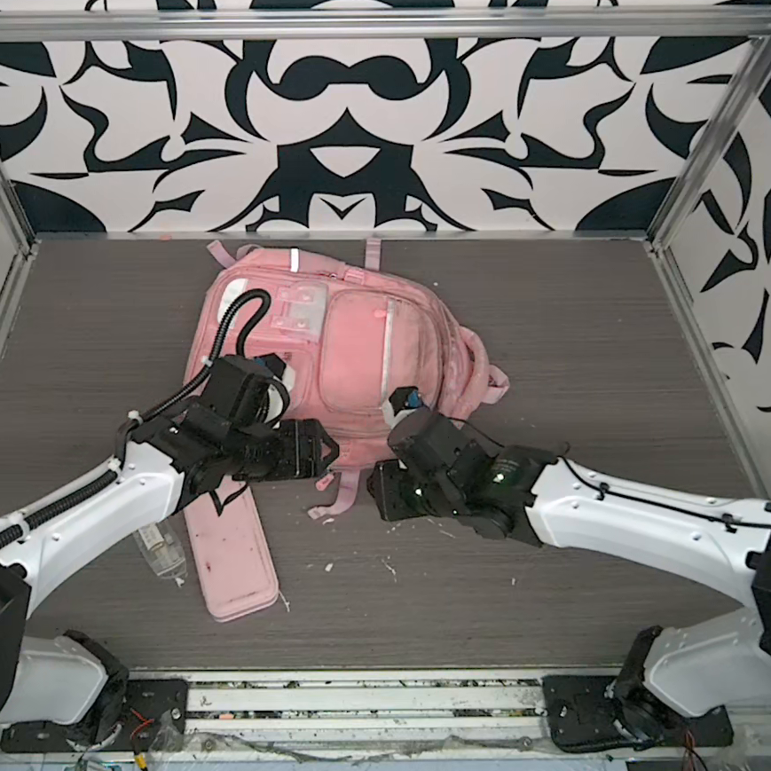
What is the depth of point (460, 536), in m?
0.892
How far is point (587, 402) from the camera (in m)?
1.033
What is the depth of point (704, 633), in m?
0.588
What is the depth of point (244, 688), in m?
0.785
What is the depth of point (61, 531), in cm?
48.7
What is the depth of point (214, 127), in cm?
112.1
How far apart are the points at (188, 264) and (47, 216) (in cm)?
28.1
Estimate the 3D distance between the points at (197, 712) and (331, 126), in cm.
85.2
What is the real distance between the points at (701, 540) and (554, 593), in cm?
40.9
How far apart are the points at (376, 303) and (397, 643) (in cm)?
48.4
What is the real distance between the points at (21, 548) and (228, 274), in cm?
68.6
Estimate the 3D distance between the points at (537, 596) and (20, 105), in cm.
103.2
